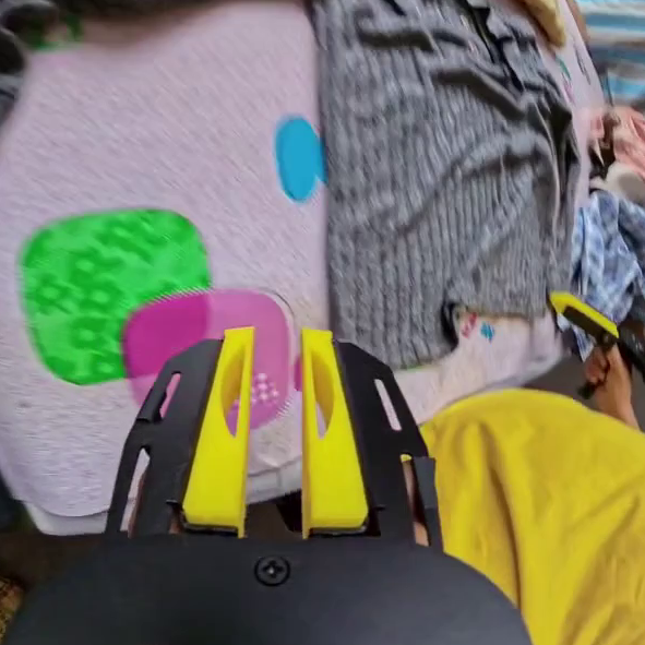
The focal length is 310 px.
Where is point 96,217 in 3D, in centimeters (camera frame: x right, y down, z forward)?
(-18.0, -9.0, 19.8)

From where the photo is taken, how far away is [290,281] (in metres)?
0.303

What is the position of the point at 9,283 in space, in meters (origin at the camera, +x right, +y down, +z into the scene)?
(-0.247, -0.037, 0.160)

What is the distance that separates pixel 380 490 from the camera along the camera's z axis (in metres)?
0.069

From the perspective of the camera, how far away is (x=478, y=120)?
376 mm

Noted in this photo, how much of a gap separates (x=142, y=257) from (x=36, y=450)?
21.9 centimetres

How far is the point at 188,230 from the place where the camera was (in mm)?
243

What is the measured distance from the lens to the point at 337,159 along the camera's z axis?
29.2cm

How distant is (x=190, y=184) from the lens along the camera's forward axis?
23.5 cm

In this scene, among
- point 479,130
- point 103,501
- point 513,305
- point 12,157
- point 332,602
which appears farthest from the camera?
point 513,305

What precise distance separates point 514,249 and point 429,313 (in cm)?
23.5

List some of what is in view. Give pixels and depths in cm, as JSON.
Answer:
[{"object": "pink patterned bed sheet", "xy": [171, 133], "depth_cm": 21.5}]

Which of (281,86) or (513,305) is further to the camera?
(513,305)

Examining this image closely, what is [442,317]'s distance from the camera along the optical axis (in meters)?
0.395

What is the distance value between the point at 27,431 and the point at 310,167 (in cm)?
37.9

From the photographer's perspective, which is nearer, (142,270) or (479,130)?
(142,270)

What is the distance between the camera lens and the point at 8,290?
16.1 centimetres

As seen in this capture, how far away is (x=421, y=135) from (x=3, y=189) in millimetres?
433
